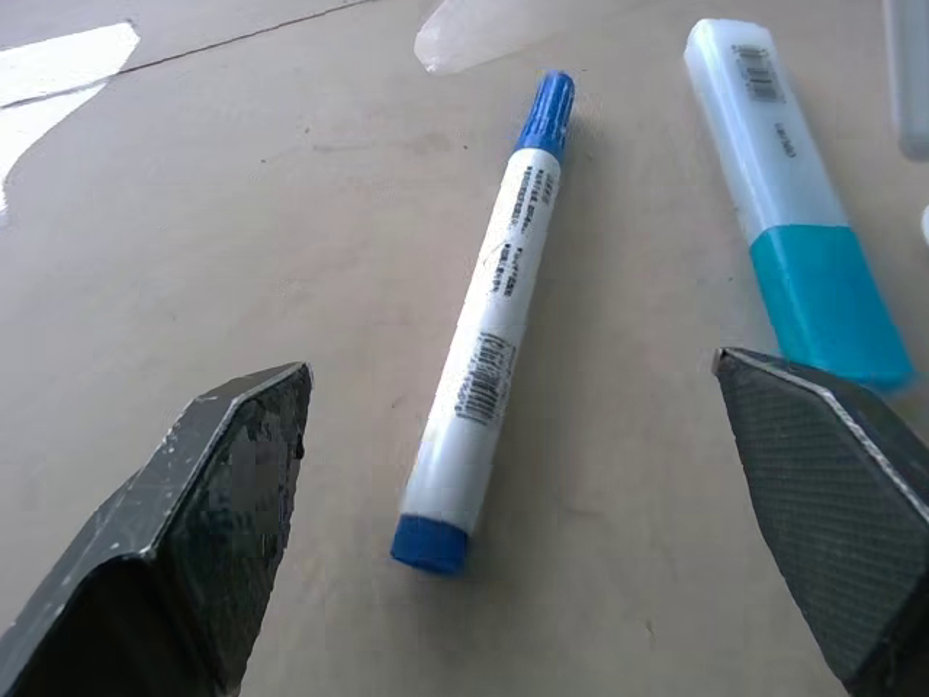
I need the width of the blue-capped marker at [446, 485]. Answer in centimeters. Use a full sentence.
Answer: The true width of the blue-capped marker at [446, 485] is 1.3 cm.
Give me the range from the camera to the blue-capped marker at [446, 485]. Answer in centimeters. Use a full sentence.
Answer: The blue-capped marker at [446, 485] sits 9.9 cm from the camera.
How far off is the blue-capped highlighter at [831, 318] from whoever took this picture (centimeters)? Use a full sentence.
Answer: From the viewpoint of this photo, the blue-capped highlighter at [831, 318] is 12.0 cm away.
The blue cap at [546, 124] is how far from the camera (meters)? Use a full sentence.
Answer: In this image, the depth of the blue cap at [546, 124] is roughly 0.147 m.
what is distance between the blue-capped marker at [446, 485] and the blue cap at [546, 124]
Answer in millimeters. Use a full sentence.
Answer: The blue-capped marker at [446, 485] and the blue cap at [546, 124] sit about 97 mm from each other.
